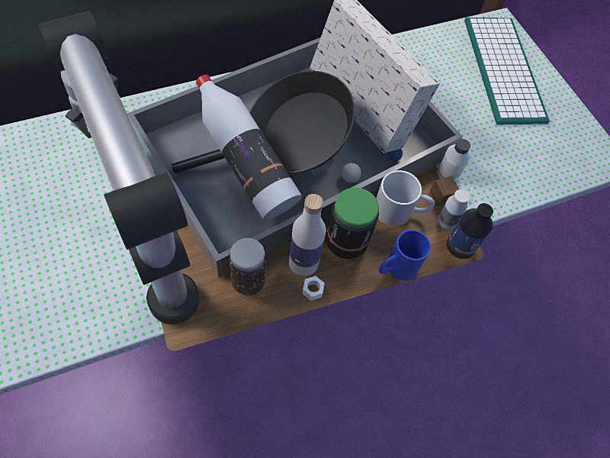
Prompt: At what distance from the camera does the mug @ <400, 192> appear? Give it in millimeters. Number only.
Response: 1207

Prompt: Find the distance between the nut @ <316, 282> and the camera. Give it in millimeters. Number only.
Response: 1093

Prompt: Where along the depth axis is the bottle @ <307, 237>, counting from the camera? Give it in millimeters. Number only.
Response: 982

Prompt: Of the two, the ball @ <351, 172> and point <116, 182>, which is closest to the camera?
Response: point <116, 182>

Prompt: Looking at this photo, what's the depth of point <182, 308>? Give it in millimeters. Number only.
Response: 1023

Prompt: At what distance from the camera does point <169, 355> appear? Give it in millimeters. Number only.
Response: 1860

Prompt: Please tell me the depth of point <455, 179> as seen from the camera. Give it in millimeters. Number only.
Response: 1240

